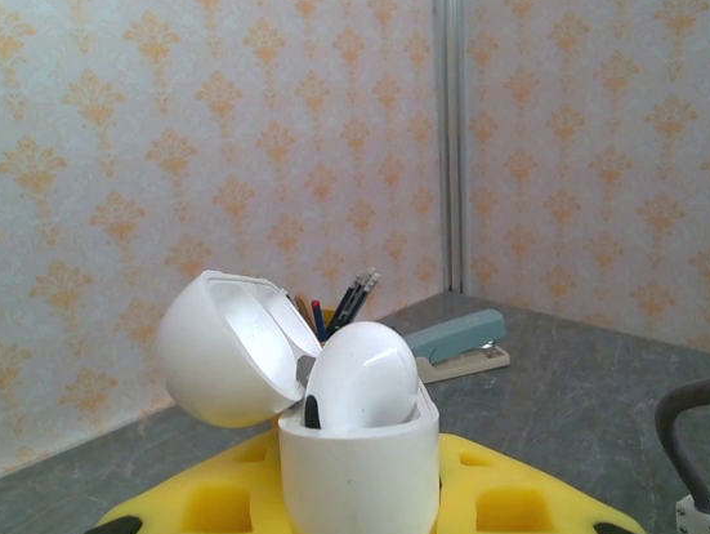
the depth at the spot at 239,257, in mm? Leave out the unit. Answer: 669
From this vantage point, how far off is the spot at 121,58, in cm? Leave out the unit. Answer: 54.1
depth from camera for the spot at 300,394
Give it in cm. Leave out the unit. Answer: 7.1
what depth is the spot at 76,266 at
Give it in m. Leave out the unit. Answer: 0.541
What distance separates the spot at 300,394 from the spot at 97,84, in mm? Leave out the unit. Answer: 567
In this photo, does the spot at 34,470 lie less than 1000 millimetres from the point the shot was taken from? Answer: Yes
